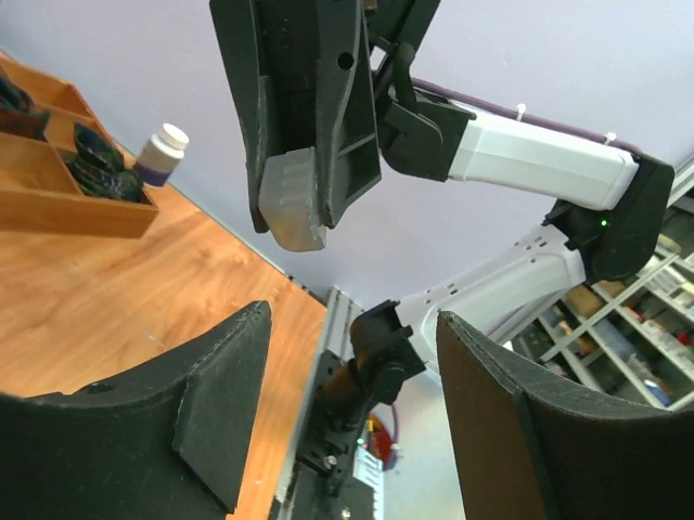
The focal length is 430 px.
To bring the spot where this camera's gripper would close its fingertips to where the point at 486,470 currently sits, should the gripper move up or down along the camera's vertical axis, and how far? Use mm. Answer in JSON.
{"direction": "down", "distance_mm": 27}

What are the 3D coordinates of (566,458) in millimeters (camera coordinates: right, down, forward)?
(30, 27, 58)

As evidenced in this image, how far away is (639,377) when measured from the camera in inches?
122.58

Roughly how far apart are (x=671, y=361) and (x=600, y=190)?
3451 mm

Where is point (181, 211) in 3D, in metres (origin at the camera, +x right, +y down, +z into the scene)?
(-0.257, -0.078, 0.631)

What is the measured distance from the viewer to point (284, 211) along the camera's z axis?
161 millimetres

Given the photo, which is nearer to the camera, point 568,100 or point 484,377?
point 484,377

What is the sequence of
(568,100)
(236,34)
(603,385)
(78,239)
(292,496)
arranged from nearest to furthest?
(236,34) → (292,496) → (78,239) → (568,100) → (603,385)

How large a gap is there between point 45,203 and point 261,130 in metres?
0.322

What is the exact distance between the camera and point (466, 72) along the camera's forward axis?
0.652 metres

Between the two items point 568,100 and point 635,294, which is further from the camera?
point 635,294

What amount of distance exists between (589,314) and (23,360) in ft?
13.459

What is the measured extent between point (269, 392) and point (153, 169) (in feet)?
1.185

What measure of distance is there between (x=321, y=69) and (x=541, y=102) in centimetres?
58.5

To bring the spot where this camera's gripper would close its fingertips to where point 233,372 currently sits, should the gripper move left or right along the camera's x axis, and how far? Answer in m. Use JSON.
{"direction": "left", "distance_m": 0.030}

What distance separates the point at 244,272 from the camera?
628mm

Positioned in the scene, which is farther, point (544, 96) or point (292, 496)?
point (544, 96)

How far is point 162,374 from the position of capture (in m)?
0.084

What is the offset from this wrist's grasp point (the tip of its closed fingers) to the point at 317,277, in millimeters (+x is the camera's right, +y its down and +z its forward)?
(-69, 8, 662)

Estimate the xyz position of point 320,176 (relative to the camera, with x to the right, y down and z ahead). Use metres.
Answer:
(-0.014, -0.036, 0.173)

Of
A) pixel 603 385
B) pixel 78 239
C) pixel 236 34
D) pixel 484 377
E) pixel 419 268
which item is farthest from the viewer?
pixel 603 385

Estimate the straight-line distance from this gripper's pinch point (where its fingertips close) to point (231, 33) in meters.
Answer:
0.150

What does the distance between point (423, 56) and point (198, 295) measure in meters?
0.482

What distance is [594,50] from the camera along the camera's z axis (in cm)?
62.9

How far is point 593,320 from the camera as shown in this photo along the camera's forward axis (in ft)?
11.889

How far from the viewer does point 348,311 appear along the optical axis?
77.8 centimetres

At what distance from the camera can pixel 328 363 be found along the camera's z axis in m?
0.590
